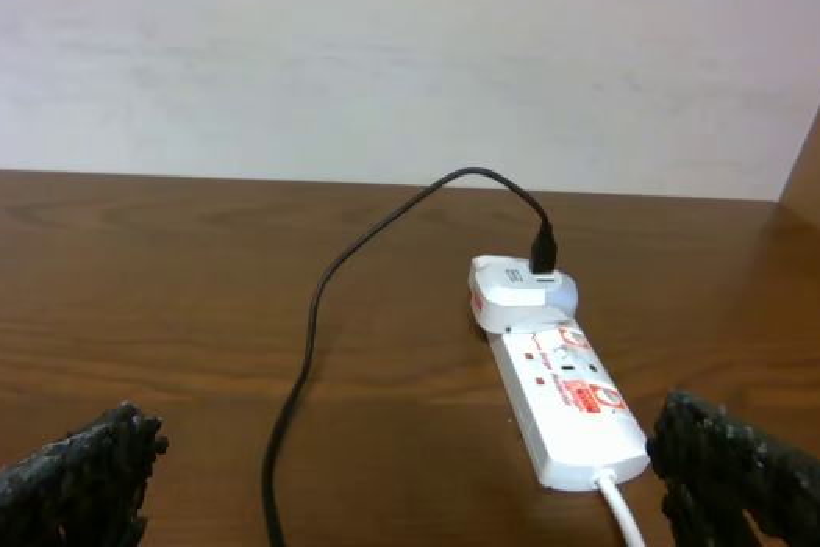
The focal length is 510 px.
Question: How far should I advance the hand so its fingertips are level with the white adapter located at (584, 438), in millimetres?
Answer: The white adapter located at (584, 438): 138 millimetres.

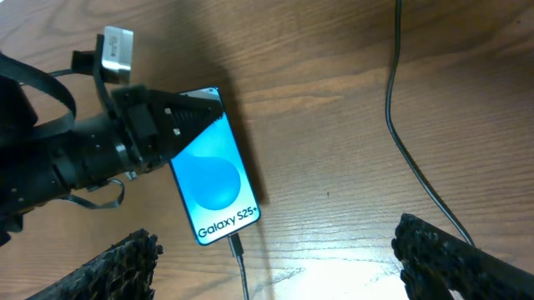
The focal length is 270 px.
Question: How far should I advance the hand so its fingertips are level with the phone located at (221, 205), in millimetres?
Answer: The phone located at (221, 205): 164 millimetres.

